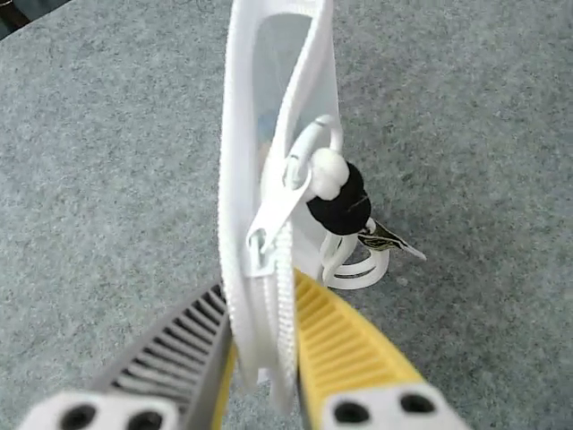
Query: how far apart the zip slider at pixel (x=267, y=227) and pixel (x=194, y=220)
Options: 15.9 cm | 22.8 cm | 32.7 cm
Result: 22.8 cm
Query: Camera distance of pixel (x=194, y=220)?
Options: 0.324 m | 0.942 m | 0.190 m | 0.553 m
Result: 0.324 m
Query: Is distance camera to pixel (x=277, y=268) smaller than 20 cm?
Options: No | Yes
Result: Yes
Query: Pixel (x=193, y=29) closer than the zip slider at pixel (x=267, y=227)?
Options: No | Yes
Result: No
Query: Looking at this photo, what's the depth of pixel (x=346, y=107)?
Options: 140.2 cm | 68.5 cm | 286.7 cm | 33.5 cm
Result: 33.5 cm
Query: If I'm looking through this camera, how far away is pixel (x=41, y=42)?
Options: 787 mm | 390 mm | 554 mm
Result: 390 mm
